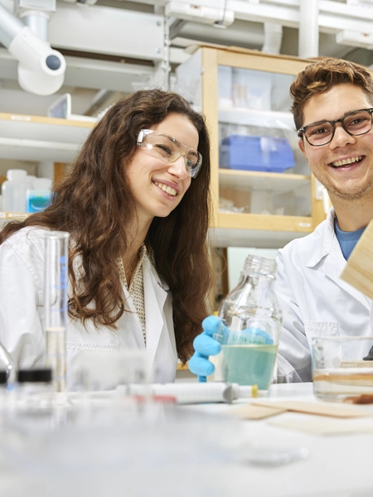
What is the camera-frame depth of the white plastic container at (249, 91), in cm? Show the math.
Opposite edges: (251, 70), (251, 109)
Actual span across the view ≈ 20.1 cm
Span in the image = 109 - 70 = 39 px
Focal length ≈ 670 px
Distance from the camera = focal length · actual span / span in the image = 670 · 20.1 / 39 = 345.3 cm
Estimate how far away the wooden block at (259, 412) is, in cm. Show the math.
Opposite edges: (231, 407), (284, 412)
Actual span across the view ≈ 6.5 cm
Span in the image = √((284 - 231)² + (412 - 407)²) = 53 px
Distance from the camera = focal length · actual span / span in the image = 670 · 6.5 / 53 = 82.2 cm
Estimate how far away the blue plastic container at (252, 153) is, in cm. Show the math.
Opposite edges: (219, 151), (294, 156)
Actual span across the view ≈ 38.1 cm
Span in the image = √((294 - 219)² + (156 - 151)²) = 75 px
Distance from the camera = focal length · actual span / span in the image = 670 · 38.1 / 75 = 340.4 cm
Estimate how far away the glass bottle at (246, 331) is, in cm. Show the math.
Opposite edges: (263, 257), (239, 384)
Actual span across the view ≈ 22.3 cm
Span in the image = √((263 - 239)² + (384 - 257)²) = 129 px
Distance from the camera = focal length · actual span / span in the image = 670 · 22.3 / 129 = 115.8 cm
